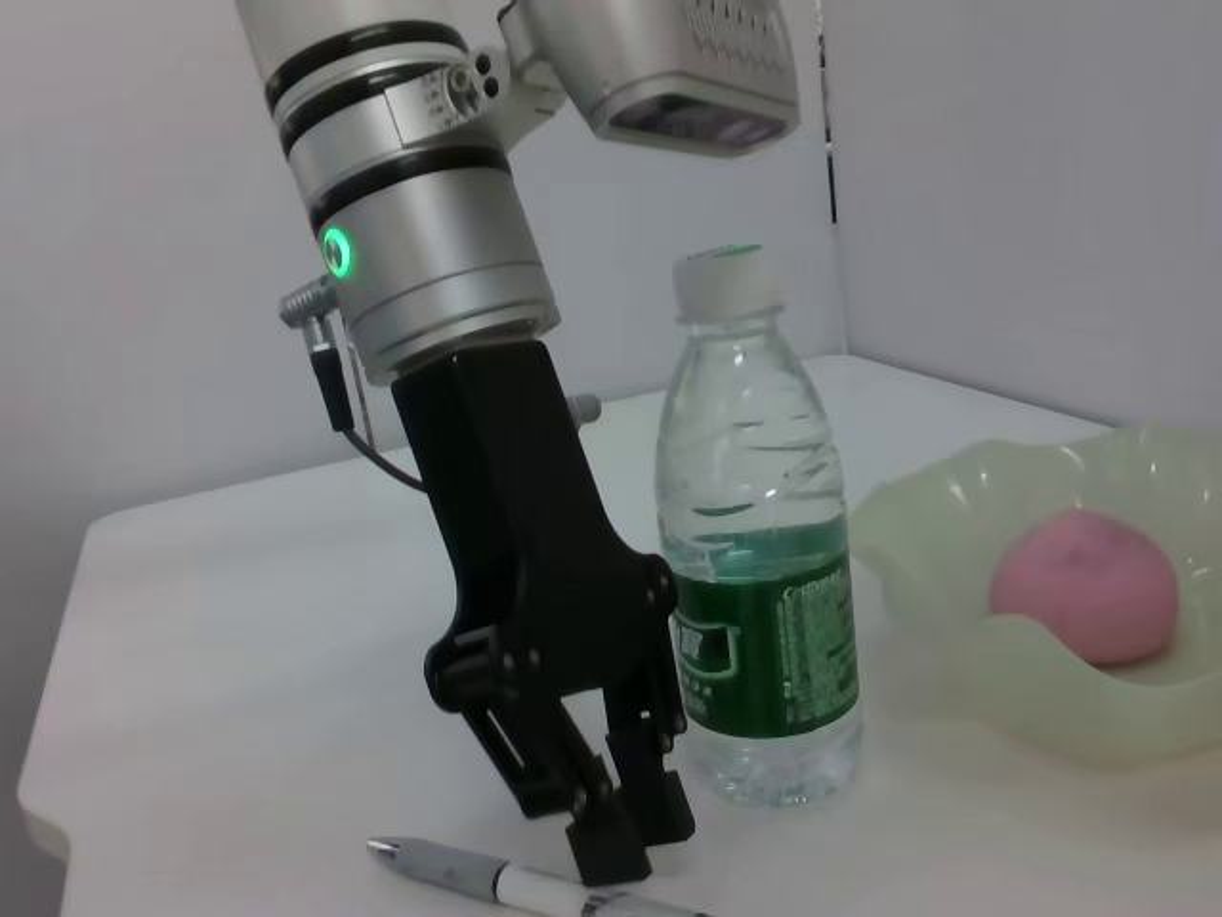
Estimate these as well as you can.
Query: As a diptych made by cutting this image in two, which panel shows the peach, left or right?
Result: Right.
Query: To hold on to the peach for as long as possible while panning, which way should the camera go, left or right?
Result: Right.
Query: Would a gripper entering from the right border of the photo reach the fruit plate near (x=955, y=501) sooner than one entering from the left border?
Result: Yes.
Query: If the arm reached for the image centre instead of the fruit plate near (x=955, y=501), which way would it need to shift to reach the fruit plate near (x=955, y=501), left or right?
Result: Right.
